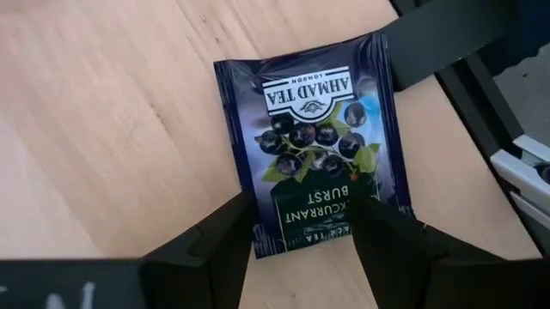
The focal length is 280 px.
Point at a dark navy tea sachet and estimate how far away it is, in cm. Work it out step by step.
Pixel: (314, 147)
Edge pixels: (299, 52), (339, 236)
Span in pixels = sqrt((339 - 299)**2 + (236 - 52)**2) = 188 px
Real span ~ 7.2 cm
Depth = focal length * real span / span in pixels = 280 * 7.2 / 188 = 10.7 cm
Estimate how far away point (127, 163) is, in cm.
10.6
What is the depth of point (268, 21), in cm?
10.8
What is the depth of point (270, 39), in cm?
10.8
